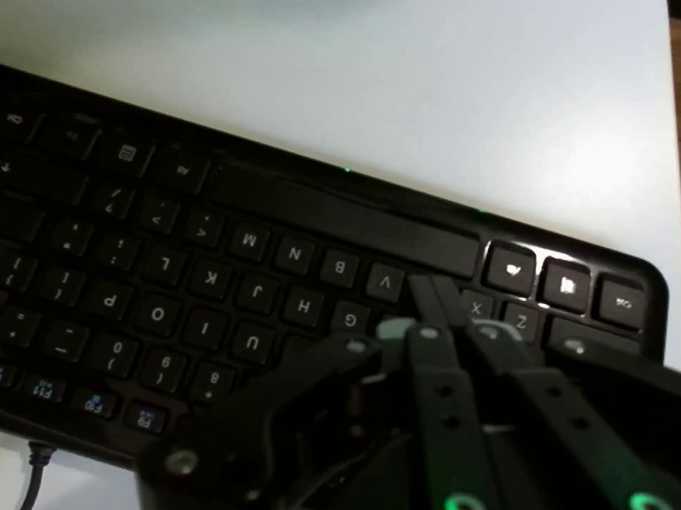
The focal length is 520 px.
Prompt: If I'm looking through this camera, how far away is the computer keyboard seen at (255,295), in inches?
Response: ~8.0 in

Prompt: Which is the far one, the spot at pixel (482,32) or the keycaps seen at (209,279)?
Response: the spot at pixel (482,32)

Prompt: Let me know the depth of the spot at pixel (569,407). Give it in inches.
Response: ~3.7 in

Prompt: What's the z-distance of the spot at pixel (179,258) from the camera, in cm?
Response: ~20.3 cm

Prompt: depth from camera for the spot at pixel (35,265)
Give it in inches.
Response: ~7.8 in

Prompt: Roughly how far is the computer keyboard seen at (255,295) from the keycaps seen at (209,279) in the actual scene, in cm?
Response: ~1.9 cm

